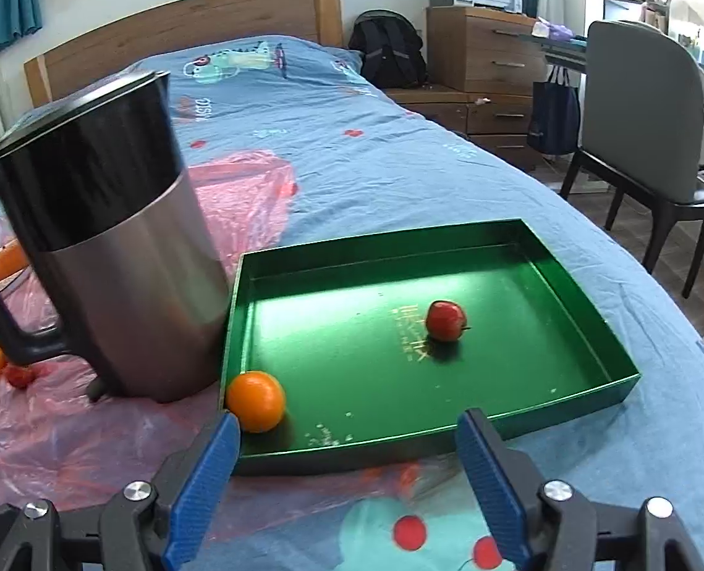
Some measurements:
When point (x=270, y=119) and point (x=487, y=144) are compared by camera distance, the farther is point (x=487, y=144).
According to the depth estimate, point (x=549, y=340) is 290 millimetres from the camera.
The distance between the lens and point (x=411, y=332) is 310 millimetres.
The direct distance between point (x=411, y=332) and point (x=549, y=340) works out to 121 millimetres.
